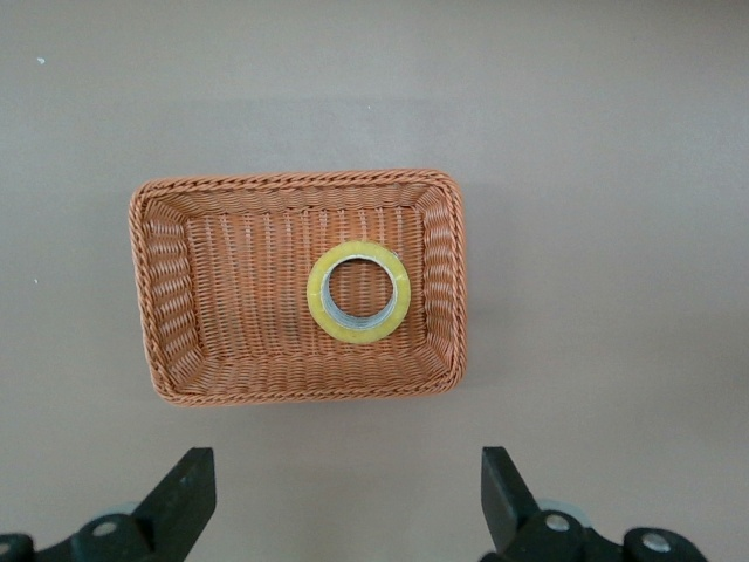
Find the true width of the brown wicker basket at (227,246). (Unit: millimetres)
239 millimetres

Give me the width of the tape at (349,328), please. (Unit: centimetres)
11.0 centimetres

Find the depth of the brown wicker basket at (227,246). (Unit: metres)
0.518 metres

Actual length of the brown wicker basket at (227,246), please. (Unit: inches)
13.3 inches

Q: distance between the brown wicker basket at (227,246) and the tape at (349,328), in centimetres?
17.0 centimetres

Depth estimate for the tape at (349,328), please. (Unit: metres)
0.494 metres

